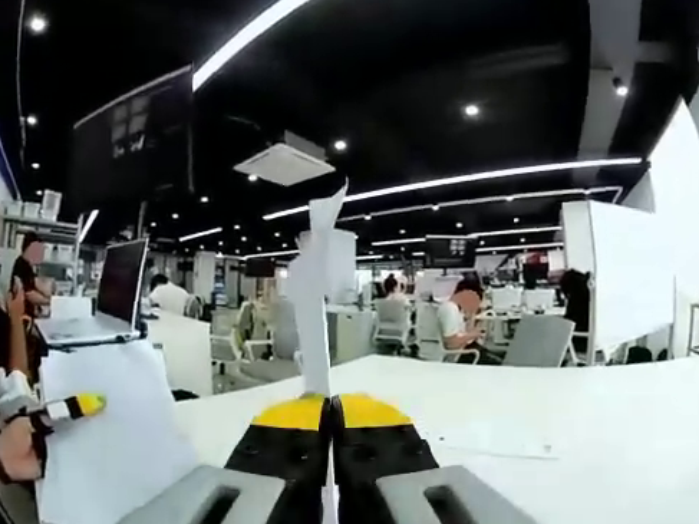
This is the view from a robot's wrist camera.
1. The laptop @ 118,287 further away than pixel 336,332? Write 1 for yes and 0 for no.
0
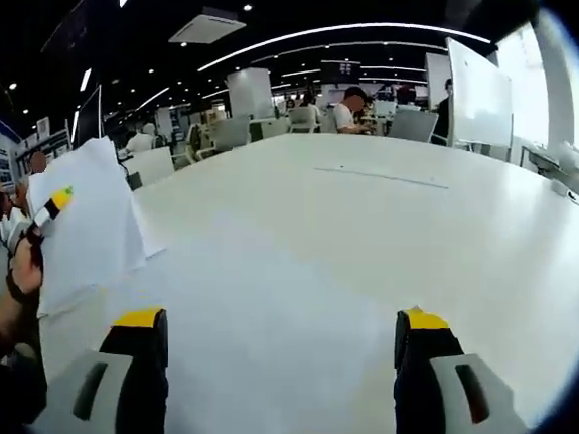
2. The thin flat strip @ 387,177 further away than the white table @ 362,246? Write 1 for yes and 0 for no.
1
